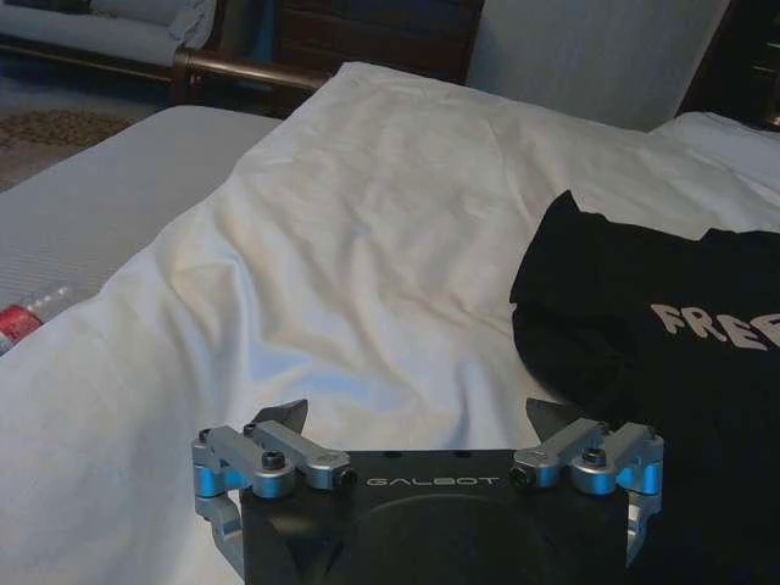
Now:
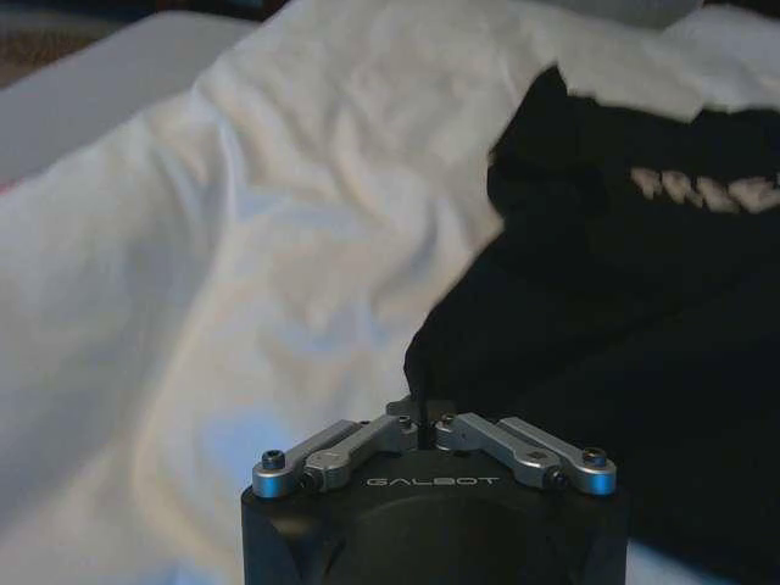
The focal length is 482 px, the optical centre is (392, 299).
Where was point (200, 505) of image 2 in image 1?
out of view
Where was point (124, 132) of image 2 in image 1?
[135, 277]
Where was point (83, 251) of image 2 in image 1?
[83, 453]
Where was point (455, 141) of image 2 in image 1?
[473, 276]
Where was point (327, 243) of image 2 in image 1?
[349, 420]
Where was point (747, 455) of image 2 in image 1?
out of view
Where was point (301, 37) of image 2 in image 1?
[313, 150]
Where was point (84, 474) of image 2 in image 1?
out of view
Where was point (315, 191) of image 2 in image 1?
[333, 348]
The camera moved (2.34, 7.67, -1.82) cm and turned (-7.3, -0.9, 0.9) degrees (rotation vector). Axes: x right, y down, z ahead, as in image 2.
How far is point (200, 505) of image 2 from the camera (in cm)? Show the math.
Same point in image 1: out of view, so can't triangulate
Depth by eye ≈ 20.3 cm
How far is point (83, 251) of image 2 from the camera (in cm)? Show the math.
Same point in image 1: (83, 453)
Lens distortion: small
With the camera's turn undone = (83, 453) rotated by (7.3, 0.9, -0.9) degrees = (105, 391)
Shift in y = 391 - 251 = 140 px
Pixels from centre = 391 - 299 = 92 px
Depth = (focal length * move down - pixels from centre * move ahead) / shift = (482 * 7.67 - 92 * (-1.82)) / 140 = (3696.94 - (-167.44)) / 140 = 3864.38 / 140 = 27.6 cm
